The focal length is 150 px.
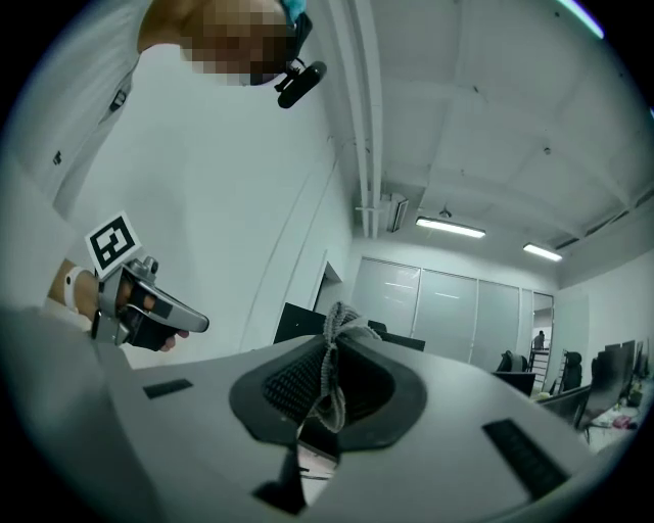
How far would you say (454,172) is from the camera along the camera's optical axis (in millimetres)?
1899

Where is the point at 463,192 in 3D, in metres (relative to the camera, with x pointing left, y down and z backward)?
(-2.266, -1.153, -2.019)

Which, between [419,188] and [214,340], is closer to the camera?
[214,340]

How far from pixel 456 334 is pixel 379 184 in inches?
110.55

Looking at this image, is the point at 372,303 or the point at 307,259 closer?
the point at 307,259

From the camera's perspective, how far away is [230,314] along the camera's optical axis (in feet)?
2.295

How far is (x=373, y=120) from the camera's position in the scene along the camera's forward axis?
3.569 ft

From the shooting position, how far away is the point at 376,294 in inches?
108.68

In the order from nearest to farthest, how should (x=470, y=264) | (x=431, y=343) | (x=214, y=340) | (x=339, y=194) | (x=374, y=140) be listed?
1. (x=214, y=340)
2. (x=374, y=140)
3. (x=339, y=194)
4. (x=431, y=343)
5. (x=470, y=264)

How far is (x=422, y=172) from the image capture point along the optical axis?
2.163 m

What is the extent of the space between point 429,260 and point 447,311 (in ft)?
3.276

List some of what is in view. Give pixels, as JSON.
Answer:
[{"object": "cloth", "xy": [329, 382]}]

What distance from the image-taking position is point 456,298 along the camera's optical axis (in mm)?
2353

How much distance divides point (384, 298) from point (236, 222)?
2.652 metres

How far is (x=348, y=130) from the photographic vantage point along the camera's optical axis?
165.1 cm

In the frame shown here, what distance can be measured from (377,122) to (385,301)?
2622 mm

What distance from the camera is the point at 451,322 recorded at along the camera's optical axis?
7.347 feet

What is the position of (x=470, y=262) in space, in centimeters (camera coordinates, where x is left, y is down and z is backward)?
(-284.3, 3.2, -249.7)
